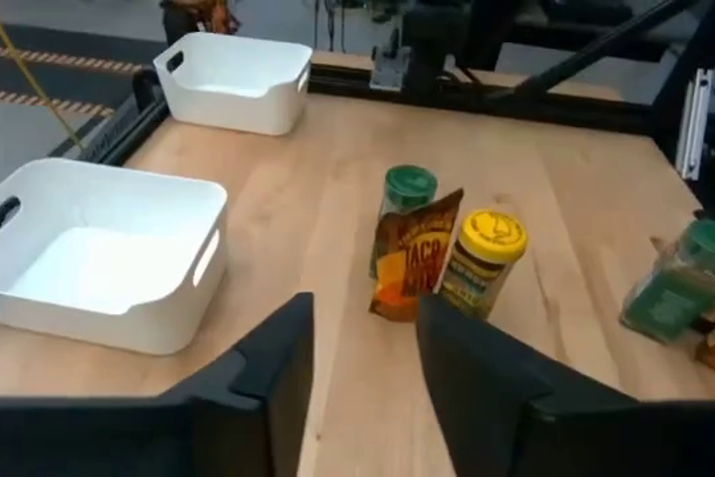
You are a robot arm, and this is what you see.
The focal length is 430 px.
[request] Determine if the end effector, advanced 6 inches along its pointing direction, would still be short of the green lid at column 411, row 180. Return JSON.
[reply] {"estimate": true}
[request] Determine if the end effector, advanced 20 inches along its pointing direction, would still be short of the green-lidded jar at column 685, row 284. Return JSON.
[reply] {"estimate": false}
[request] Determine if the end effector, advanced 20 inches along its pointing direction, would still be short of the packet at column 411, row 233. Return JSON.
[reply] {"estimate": false}
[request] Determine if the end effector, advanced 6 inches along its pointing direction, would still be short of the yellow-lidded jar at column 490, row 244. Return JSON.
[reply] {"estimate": true}
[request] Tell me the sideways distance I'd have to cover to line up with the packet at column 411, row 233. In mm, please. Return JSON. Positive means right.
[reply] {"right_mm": 54}
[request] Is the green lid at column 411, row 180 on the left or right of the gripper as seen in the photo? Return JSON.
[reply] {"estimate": "right"}
